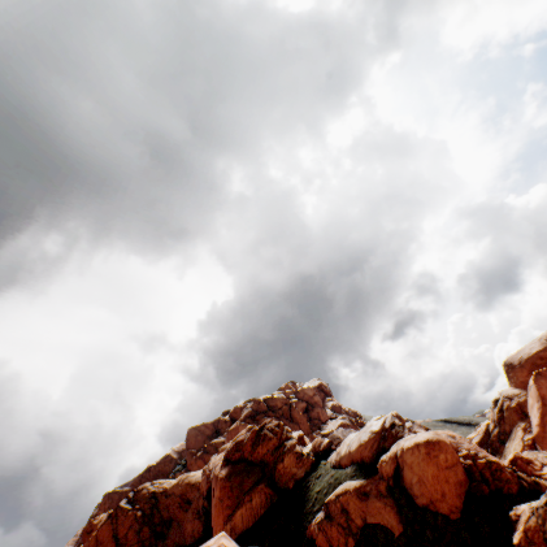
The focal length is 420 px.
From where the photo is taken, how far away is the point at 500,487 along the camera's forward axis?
29785 mm

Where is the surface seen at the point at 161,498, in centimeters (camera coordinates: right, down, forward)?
(-1522, 3072, 6387)

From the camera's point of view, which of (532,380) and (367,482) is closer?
(367,482)

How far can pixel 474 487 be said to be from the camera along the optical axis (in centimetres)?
3014

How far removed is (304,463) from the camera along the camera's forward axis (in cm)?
4645

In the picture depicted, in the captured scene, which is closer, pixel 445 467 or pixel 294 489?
pixel 445 467

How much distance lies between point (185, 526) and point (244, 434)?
16407 mm

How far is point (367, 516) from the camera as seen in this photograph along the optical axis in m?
33.7

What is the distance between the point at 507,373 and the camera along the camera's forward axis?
71629 mm

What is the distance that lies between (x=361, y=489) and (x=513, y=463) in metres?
18.5

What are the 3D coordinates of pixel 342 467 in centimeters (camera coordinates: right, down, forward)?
(659, 1735, 4043)

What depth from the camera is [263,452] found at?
50210 millimetres

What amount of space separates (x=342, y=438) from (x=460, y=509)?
18.5 metres

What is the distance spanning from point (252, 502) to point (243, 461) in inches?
195

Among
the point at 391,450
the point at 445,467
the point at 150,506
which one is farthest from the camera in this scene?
the point at 150,506

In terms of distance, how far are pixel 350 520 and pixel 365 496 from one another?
2019 mm

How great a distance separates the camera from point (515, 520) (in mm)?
26799

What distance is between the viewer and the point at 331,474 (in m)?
41.2

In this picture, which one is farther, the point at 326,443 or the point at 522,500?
the point at 326,443

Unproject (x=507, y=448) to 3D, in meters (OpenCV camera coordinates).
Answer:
(35.93, 26.05, 64.96)

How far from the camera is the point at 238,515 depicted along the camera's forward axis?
155ft

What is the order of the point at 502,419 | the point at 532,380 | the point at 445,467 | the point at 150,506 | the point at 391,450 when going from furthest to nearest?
the point at 502,419
the point at 150,506
the point at 532,380
the point at 391,450
the point at 445,467

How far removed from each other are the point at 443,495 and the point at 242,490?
2516 cm
